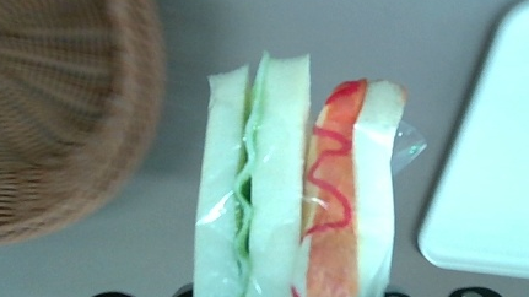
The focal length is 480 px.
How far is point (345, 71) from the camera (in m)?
0.384
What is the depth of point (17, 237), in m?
0.341
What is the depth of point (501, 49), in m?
0.390
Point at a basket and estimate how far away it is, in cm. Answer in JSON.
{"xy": [28, 64], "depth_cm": 33.7}
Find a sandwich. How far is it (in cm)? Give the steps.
Position in the image: (296, 211)
Endpoints: (197, 220), (392, 235)
Span in pixels = sqrt((392 - 197)^2 + (235 - 220)^2) = 196 px
Real span: about 4.4 cm
Depth = focal length * real span / span in pixels = 480 * 4.4 / 196 = 10.8 cm
